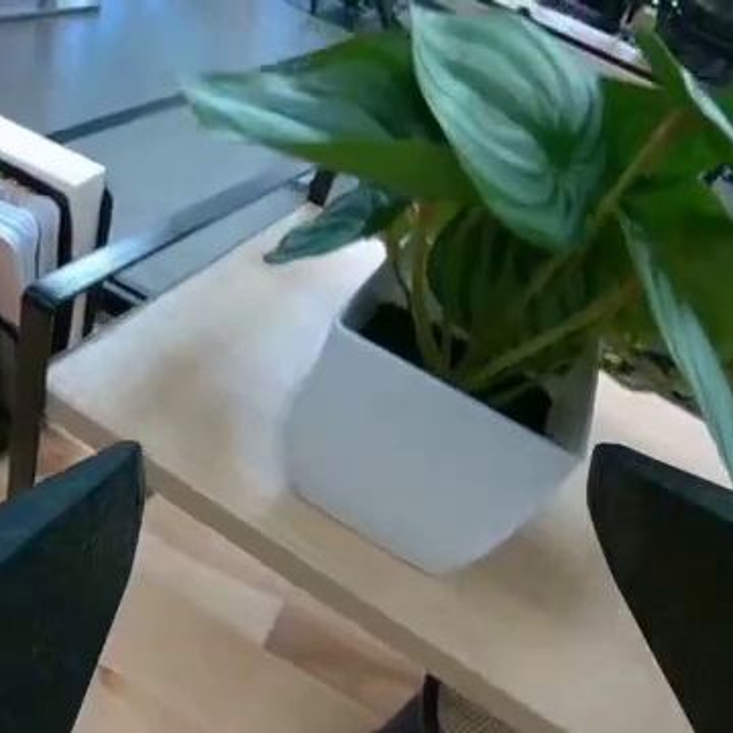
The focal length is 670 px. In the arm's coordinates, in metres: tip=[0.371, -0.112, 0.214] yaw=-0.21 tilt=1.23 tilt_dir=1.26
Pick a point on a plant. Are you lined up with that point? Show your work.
Plant: at (567, 245)
Going straight down, the gripper lands at: (277, 683)
Error right in the picture ≈ 0.037 m
Error up in the picture ≈ 0.053 m
Picture right, in the arm's axes = (cos(yaw), sin(yaw)) = (cos(-0.21), sin(-0.21)) = (0.978, -0.208)
Picture up, in the arm's axes = (-sin(yaw), cos(yaw)) = (0.208, 0.978)
Move = error right × picture right + error up × picture up = 0.037 × (0.978, -0.208) + 0.053 × (0.208, 0.978) = (0.047, 0.044) m
Target = tip + move = (0.371, -0.112) + (0.047, 0.044) = (0.418, -0.068) m
Distance to move = √(0.047² + 0.044²) = 0.064 m
Lined up (within 0.02 m)? 0.064 ≥ 0.02, so no
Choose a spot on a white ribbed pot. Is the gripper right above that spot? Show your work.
White ribbed pot: at (418, 467)
Going straight down, the gripper lands at: (277, 683)
Error right in the picture ≈ 0.028 m
Error up in the picture ≈ 0.046 m
Picture right, in the arm's axes = (cos(yaw), sin(yaw)) = (cos(-0.21), sin(-0.21)) = (0.978, -0.208)
Picture up, in the arm's axes = (-sin(yaw), cos(yaw)) = (0.208, 0.978)
Move = error right × picture right + error up × picture up = 0.028 × (0.978, -0.208) + 0.046 × (0.208, 0.978) = (0.037, 0.039) m
Target = tip + move = (0.371, -0.112) + (0.037, 0.039) = (0.408, -0.073) m
Distance to move = √(0.037² + 0.039²) = 0.054 m
Lined up (within 0.02 m)? 0.054 ≥ 0.02, so no
